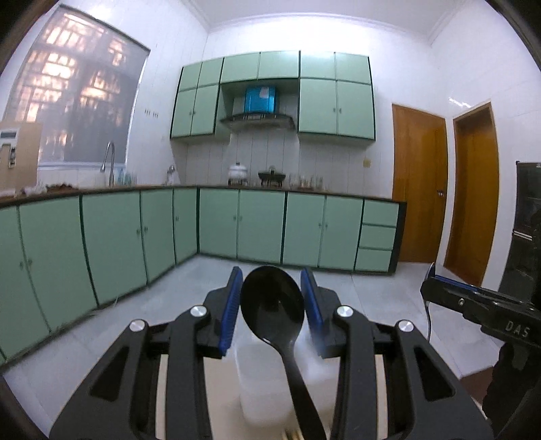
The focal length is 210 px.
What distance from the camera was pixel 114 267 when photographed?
1.05 metres

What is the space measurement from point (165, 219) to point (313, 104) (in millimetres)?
1762

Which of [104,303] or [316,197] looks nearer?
[104,303]

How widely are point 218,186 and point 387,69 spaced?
8.878ft

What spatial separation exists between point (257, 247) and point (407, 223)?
1882 mm

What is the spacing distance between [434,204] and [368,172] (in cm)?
106.4

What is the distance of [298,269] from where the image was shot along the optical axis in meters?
2.02

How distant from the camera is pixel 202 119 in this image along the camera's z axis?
2.09 metres

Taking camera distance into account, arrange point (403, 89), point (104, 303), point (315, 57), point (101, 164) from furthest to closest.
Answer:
1. point (403, 89)
2. point (315, 57)
3. point (101, 164)
4. point (104, 303)

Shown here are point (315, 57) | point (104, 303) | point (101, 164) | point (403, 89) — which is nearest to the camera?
point (104, 303)

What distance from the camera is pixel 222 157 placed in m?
2.57

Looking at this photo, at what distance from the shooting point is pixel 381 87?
78.45 inches

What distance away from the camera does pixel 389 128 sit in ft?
6.83

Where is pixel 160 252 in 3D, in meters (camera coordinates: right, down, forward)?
(-0.929, 0.251, 1.547)

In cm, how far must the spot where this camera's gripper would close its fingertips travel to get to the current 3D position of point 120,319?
133.5

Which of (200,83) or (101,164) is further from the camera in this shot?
(200,83)

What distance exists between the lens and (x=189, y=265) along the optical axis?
1930 millimetres

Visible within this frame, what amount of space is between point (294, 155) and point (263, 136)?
0.46 metres

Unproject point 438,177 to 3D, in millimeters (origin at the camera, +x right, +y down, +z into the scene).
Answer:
(2180, -589, 2031)

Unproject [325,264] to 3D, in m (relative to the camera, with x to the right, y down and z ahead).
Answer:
(0.518, 0.416, 1.959)

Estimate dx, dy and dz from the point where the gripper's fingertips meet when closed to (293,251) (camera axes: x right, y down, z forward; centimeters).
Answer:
(21.1, 24.8, 187.6)

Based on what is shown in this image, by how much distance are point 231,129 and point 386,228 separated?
2.09 metres

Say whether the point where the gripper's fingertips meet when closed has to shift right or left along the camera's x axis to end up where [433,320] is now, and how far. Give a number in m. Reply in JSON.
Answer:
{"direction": "right", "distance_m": 1.170}

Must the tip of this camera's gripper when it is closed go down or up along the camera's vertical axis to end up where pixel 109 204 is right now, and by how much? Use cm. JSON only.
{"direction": "up", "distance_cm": 14.4}

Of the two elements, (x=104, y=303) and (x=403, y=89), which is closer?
(x=104, y=303)

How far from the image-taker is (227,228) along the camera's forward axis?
211.3cm

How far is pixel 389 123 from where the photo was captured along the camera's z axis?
2.07 metres
